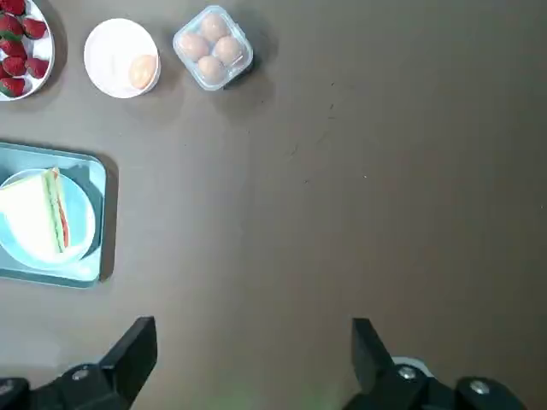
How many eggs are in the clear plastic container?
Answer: Four
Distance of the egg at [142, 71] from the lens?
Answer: 53.1 cm
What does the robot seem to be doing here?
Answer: It seems to be handling or sorting food items on a table.
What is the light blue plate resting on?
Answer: A teal tray
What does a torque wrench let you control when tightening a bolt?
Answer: How much turning force is applied
